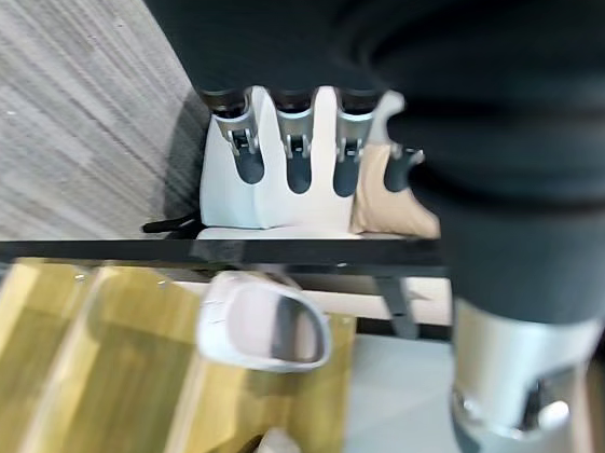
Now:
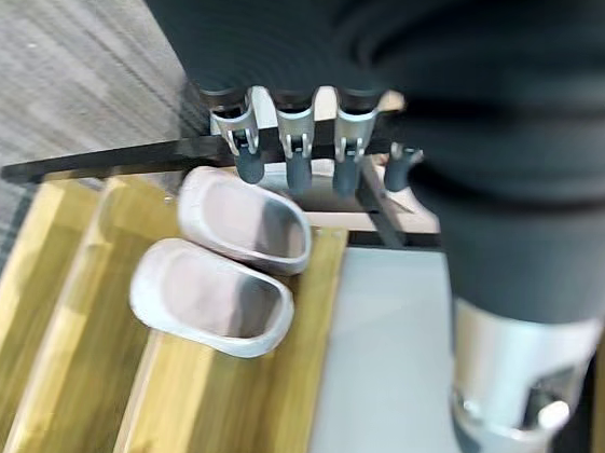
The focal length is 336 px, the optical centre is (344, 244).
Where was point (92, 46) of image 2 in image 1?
[78, 114]
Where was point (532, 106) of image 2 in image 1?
on the gripper
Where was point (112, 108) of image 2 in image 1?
[95, 175]
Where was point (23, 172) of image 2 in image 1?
out of view
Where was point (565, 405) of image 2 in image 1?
on the gripper
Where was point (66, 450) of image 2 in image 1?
out of view
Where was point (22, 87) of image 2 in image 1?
out of view
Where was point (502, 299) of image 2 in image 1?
on the gripper
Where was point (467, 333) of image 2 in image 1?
on the gripper
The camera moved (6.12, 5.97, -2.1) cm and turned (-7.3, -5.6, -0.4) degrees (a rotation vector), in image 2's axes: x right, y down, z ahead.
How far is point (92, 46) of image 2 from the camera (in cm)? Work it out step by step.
Match in image 1: (78, 114)
Lens distortion: small
Without the rotation = (78, 114) rotated by (7.3, 5.6, 0.4) degrees = (116, 72)
Shift in y = 72 − 46 = 26 px
Pixels from centre = 72 − 244 = -172 px
Depth = (focal length × move down − pixels from centre × move ahead) ÷ shift = (336 × 5.97 − (-172) × (-2.1)) ÷ 26 = (2005.92 − 361.2) ÷ 26 = 1644.72 ÷ 26 = 63.3 cm
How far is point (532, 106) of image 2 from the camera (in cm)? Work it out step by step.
Match in image 1: it moves with the camera, so can't triangulate
Depth by eye ≈ 4.7 cm
